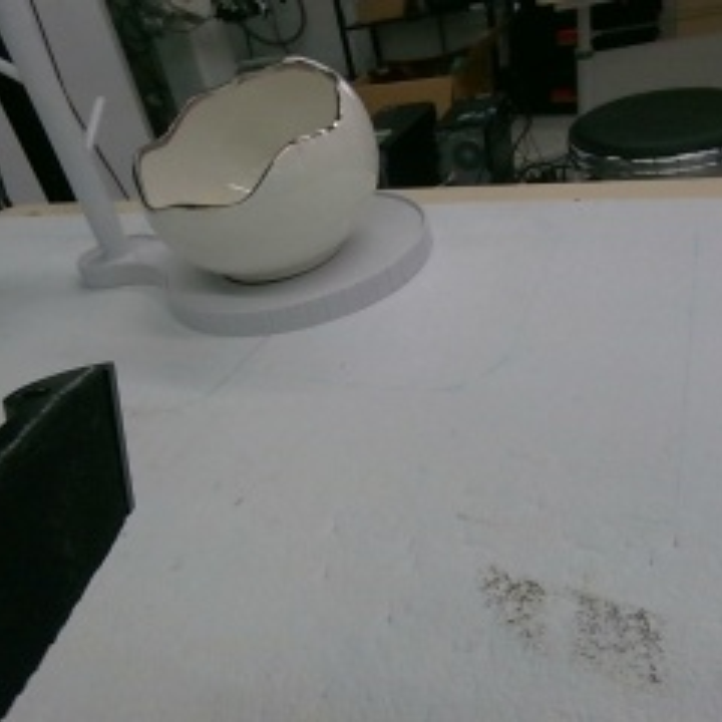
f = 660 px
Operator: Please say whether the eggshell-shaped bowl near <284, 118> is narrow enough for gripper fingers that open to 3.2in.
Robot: no
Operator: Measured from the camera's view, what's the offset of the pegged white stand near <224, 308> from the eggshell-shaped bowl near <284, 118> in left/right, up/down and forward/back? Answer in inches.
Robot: left: 1.2in, down: 4.3in, back: 0.7in
